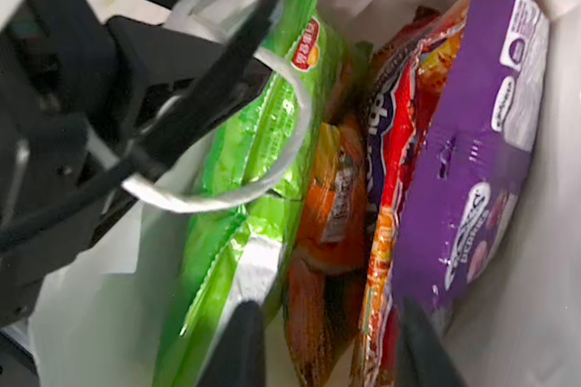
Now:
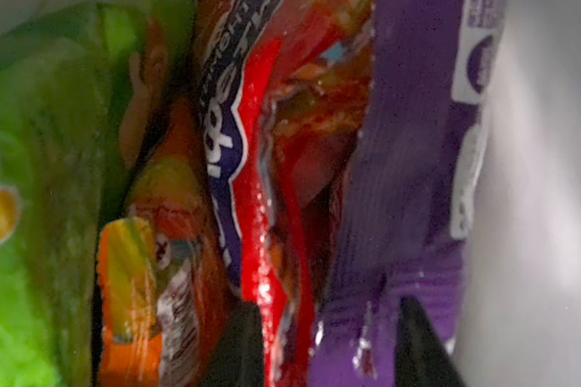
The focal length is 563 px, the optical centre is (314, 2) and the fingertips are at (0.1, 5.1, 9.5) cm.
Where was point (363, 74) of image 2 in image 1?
[458, 43]
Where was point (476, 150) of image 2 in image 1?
[513, 90]
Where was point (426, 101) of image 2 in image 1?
[486, 59]
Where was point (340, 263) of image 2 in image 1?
[436, 117]
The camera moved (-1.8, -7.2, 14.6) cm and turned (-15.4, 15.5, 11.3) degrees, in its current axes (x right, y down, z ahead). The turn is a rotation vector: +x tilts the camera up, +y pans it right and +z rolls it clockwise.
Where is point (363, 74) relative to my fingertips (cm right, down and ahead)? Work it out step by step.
In image 1: (458, 43)
Lens distortion: small
Without the rotation = (458, 43) rotated by (15.4, -15.5, -11.3) degrees = (294, -123)
Parallax in y = -123 − 74 = -197 px
Pixels from centre = -123 − 2 = -125 px
Depth = (focal length × move down − pixels from centre × move ahead) ÷ parallax = (563 × (-7.2) − (-125) × 14.6) ÷ (-197) = (-4053.6 − (-1825)) ÷ (-197) = -2228.6 ÷ (-197) = 11.3 cm
Right of the camera = (x − centre x) × depth ÷ focal length = (363 − 314) × 11.3 ÷ 563 = 1.0 cm
Down from the camera = (y − centre y) × depth ÷ focal length = (74 − 2) × 11.3 ÷ 563 = 1.4 cm
From the fingertips = (right, down, depth) − fingertips = (1.0, 1.4, 11.3) − (0.1, 5.1, 9.5) = (0.9, -3.7, 1.8) cm
Would closing now pinch that exact spot? no
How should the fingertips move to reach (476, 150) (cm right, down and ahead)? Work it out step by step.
In image 1: (513, 90)
Lens distortion: small
Without the rotation = (513, 90) rotated by (15.4, -15.5, -11.3) degrees = (351, -87)
Parallax in y = -87 − 150 = -237 px
Pixels from centre = -87 − 2 = -89 px
Depth = (focal length × move down − pixels from centre × move ahead) ÷ parallax = (563 × (-7.2) − (-89) × 14.6) ÷ (-237) = (-4053.6 − (-1299.4)) ÷ (-237) = -2754.2 ÷ (-237) = 11.6 cm
Right of the camera ≈ 3.3 cm
Down from the camera ≈ 2.8 cm
From the fingertips = (right, down, depth) − fingertips = (3.3, 2.8, 11.6) − (0.1, 5.1, 9.5) = (3.2, -2.3, 2.1) cm
Would closing now pinch that exact spot? no
